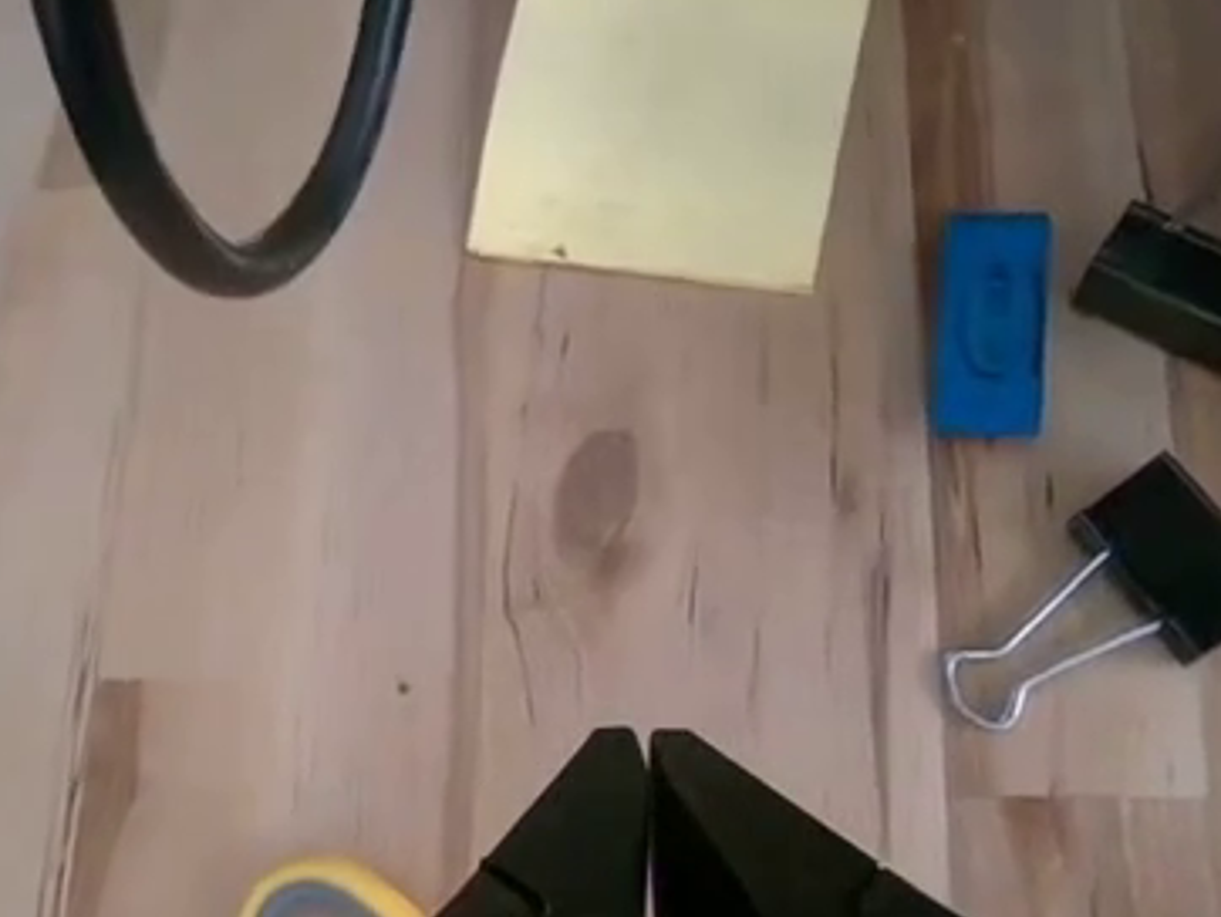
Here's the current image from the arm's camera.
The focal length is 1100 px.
Q1. will need to grip the blue block, how wide is it
A1. 2.0 centimeters, roughly.

Q2. Give me the range from the camera to the blue block.
A2. The blue block sits about 20.9 centimeters away.

